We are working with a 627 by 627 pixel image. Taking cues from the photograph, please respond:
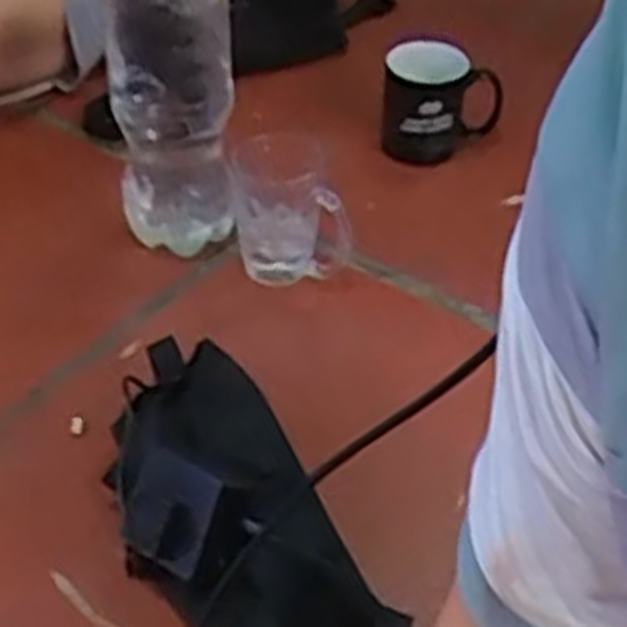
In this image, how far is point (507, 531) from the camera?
31.3 centimetres

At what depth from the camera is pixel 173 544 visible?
2.232ft

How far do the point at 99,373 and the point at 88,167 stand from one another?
298 mm

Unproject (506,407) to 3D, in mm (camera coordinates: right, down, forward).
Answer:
(55, 27, 310)

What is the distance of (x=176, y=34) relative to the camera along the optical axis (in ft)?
2.864

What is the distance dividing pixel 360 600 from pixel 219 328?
1.102ft

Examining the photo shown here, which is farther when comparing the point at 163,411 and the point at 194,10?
the point at 194,10

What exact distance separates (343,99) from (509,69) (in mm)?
405

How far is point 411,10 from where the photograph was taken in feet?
4.582

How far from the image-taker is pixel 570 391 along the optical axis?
274 mm

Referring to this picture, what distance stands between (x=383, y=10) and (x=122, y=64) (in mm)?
542

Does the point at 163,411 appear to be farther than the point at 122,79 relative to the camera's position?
No

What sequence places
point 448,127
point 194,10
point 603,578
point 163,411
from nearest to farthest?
1. point 603,578
2. point 163,411
3. point 194,10
4. point 448,127

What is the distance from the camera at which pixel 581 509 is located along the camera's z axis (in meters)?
0.282

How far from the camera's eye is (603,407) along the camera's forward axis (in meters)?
0.263

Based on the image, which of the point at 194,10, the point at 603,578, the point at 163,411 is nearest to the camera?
the point at 603,578

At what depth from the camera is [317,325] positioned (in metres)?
0.959

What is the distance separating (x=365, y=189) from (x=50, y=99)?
36.9 centimetres

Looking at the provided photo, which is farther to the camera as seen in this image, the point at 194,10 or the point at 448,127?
the point at 448,127

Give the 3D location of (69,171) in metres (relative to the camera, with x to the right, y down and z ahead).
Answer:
(-0.244, -0.141, 1.083)

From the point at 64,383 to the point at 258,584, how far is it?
26.8 centimetres

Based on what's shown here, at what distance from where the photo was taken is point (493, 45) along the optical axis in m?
1.488

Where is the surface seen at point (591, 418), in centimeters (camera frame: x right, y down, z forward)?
(6.8, 2.6, 26.8)
